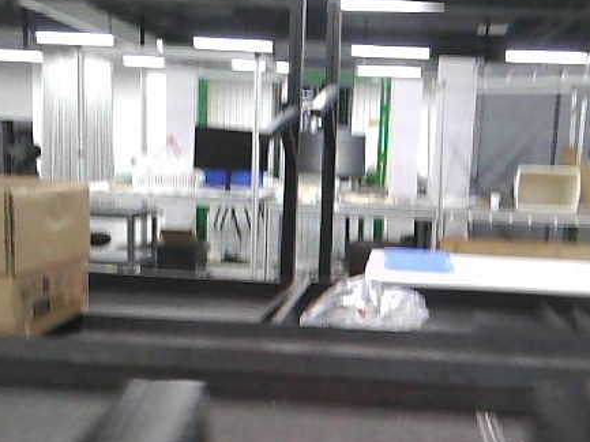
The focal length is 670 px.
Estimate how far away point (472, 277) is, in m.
2.180
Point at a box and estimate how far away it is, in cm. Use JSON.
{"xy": [30, 303], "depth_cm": 108.1}
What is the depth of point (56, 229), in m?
1.141
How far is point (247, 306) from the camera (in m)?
1.825
